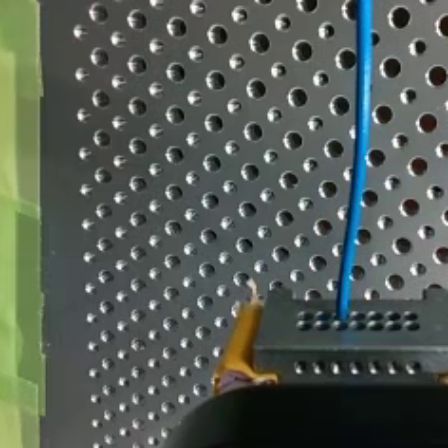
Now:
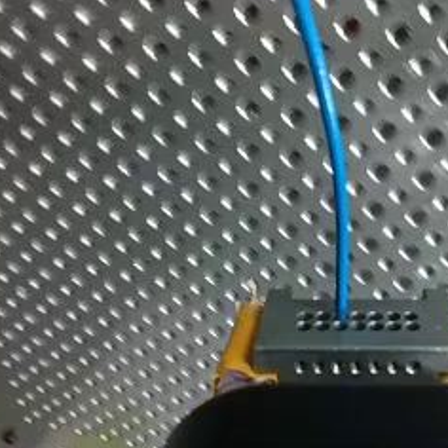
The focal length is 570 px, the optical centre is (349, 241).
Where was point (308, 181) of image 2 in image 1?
hidden
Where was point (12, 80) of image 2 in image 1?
[187, 306]
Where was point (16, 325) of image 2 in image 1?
out of view
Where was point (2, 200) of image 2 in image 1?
[146, 392]
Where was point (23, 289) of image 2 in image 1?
out of view
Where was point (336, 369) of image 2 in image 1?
moved
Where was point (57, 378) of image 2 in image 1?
out of view
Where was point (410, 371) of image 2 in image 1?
moved
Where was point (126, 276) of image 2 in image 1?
out of view
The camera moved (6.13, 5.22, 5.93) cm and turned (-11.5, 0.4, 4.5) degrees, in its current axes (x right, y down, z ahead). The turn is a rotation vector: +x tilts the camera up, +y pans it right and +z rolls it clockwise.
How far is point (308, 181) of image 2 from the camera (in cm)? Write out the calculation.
Same point in image 1: hidden, so can't triangulate
Depth ≈ 26.4 cm
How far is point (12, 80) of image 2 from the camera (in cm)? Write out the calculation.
Same point in image 1: (187, 306)
Lens distortion: small
Corrected for the turn = (187, 306) rotated by (11.5, -0.4, -4.5) degrees = (185, 204)
Shift in x = 185 - 12 = 173 px
Pixels from centre = 185 - 349 = -164 px
Depth = (focal length × move right - pixels from centre × move ahead) / shift = (570 × 6.13 - (-164) × 5.93) / 173 = (3494.1 - (-972.52)) / 173 = 4466.62 / 173 = 25.8 cm
